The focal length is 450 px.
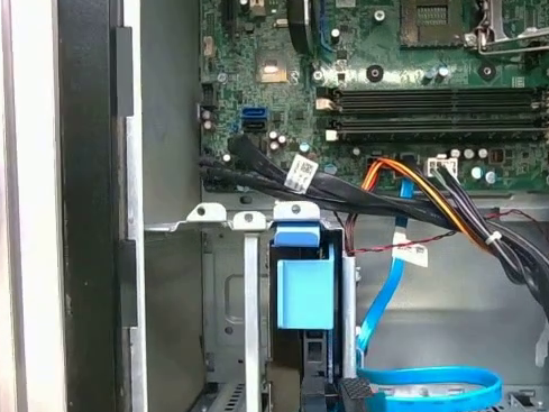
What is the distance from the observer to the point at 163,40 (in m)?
0.240

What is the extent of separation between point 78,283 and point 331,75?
21.6 cm

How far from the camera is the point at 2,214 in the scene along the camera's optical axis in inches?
14.01

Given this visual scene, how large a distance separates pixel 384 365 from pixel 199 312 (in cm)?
13.9

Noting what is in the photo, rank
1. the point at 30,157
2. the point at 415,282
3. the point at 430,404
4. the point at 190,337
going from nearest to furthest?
the point at 430,404
the point at 190,337
the point at 415,282
the point at 30,157

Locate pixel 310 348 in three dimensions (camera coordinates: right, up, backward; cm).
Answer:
(1.4, -5.5, -17.0)

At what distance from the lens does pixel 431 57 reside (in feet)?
0.978

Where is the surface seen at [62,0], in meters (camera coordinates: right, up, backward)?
(-0.073, 0.071, -0.162)

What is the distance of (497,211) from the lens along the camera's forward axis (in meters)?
0.297

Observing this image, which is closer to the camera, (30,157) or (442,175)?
(442,175)

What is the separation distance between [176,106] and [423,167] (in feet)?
0.519

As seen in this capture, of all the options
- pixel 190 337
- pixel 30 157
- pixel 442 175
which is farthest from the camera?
pixel 30 157

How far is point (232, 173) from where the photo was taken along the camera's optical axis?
0.862 feet

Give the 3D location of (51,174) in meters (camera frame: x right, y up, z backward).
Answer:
(-0.170, 0.024, -0.352)

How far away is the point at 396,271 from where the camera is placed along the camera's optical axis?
9.72 inches

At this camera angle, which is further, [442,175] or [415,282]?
[415,282]

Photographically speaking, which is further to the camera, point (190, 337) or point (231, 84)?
point (231, 84)

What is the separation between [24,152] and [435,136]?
30.3 centimetres

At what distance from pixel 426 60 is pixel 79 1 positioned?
0.723 ft

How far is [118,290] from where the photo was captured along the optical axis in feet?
0.527

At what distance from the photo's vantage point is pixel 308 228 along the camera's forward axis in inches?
6.52

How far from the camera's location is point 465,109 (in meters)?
0.288

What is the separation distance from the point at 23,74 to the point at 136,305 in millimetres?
275
